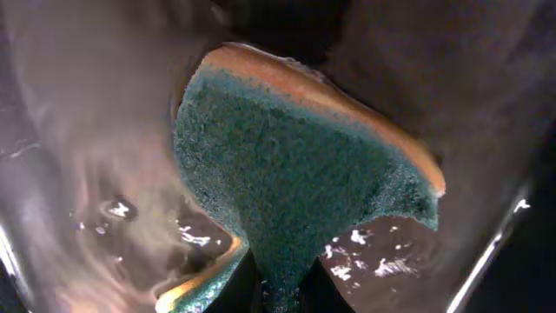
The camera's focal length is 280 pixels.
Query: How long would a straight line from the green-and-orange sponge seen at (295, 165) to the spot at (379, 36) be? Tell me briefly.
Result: About 3.9 centimeters, straight-line.
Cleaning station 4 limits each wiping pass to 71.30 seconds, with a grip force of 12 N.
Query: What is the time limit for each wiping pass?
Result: 71.30 seconds
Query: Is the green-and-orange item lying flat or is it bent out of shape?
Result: It is bent and pinched out of shape near the black gripper tips.
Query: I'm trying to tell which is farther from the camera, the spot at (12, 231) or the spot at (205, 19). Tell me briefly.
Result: The spot at (12, 231) sits farther back.
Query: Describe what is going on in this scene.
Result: A green-and-orange scrubbing sponge is at the dark gripper tips at the bottom of the view. Behind it is a shiny, brownish-grey surface with bright glints that looks wet or glossy. The surroundings are dark and blurry.
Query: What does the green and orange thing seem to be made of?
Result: It looks like orange sponge foam with a rough green scouring layer.
